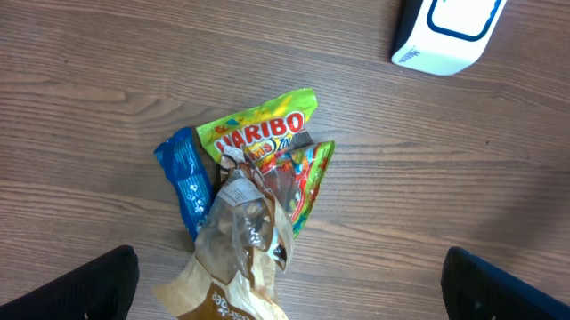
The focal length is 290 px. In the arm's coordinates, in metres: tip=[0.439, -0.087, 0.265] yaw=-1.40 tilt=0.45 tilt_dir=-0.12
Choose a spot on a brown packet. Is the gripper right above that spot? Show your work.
Brown packet: pixel (242, 245)
Where the gripper would land: (258, 189)
Offset right in the picture ≈ -0.014 m
Offset up in the picture ≈ -0.048 m
Picture right, in the arm's axes = (cos(yaw), sin(yaw)) = (cos(-1.40), sin(-1.40)) = (0.170, -0.985)
Picture up, in the arm's axes = (-sin(yaw), cos(yaw)) = (0.985, 0.170)
Move = offset right * picture right + offset up * picture up = -0.014 * (0.170, -0.985) + (-0.048) * (0.985, 0.170) = (-0.050, 0.006) m
New position = tip + move = (0.439, -0.087) + (-0.050, 0.006) = (0.389, -0.081) m
Distance to move = sqrt((-0.050)^2 + 0.006^2) = 0.050 m
Lined up (within 0.02 m)? 0.050 >= 0.02, so no
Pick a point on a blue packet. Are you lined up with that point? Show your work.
Blue packet: pixel (175, 152)
Where the gripper would land: (258, 189)
Offset right in the picture ≈ -0.085 m
Offset up in the picture ≈ 0.035 m
Picture right, in the arm's axes = (cos(yaw), sin(yaw)) = (cos(-1.40), sin(-1.40)) = (0.170, -0.985)
Picture up, in the arm's axes = (-sin(yaw), cos(yaw)) = (0.985, 0.170)
Move = offset right * picture right + offset up * picture up = -0.085 * (0.170, -0.985) + 0.035 * (0.985, 0.170) = (0.020, 0.090) m
New position = tip + move = (0.439, -0.087) + (0.020, 0.090) = (0.459, 0.003) m
Distance to move = sqrt(0.020^2 + 0.090^2) = 0.092 m
Lined up (within 0.02 m)? 0.092 >= 0.02, so no
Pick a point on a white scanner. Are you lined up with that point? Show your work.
White scanner: pixel (446, 28)
Where the gripper would land: (258, 189)
Offset right in the picture ≈ 0.204 m
Offset up in the picture ≈ 0.174 m
Picture right, in the arm's axes = (cos(yaw), sin(yaw)) = (cos(-1.40), sin(-1.40)) = (0.170, -0.985)
Picture up, in the arm's axes = (-sin(yaw), cos(yaw)) = (0.985, 0.170)
Move = offset right * picture right + offset up * picture up = 0.204 * (0.170, -0.985) + 0.174 * (0.985, 0.170) = (0.206, -0.171) m
New position = tip + move = (0.439, -0.087) + (0.206, -0.171) = (0.645, -0.258) m
Distance to move = sqrt(0.206^2 + (-0.171)^2) = 0.268 m
Lined up (within 0.02 m)? 0.268 >= 0.02, so no
